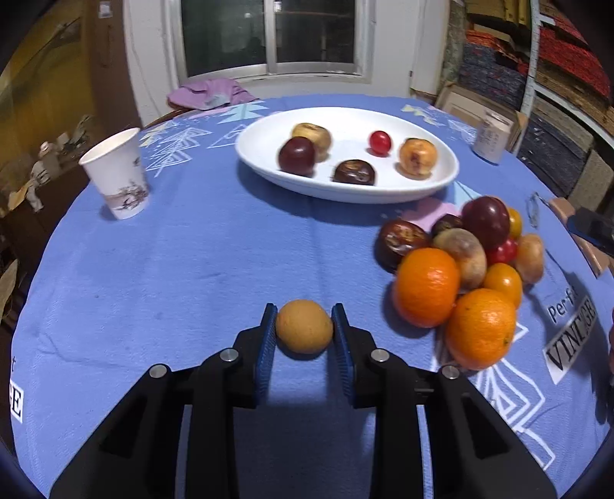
The horizontal direction the small tan round fruit @ (303,326) must move in the image to reach the paper cup is left.
Sliding the paper cup over to the small tan round fruit @ (303,326) would move it in the image in this vertical direction: down.
the depth move for the small tan round fruit @ (303,326) to reach the paper cup, relative to the camera, is farther
The side of the image the white oval plate @ (350,127) must move toward to reach the paper cup is the left.
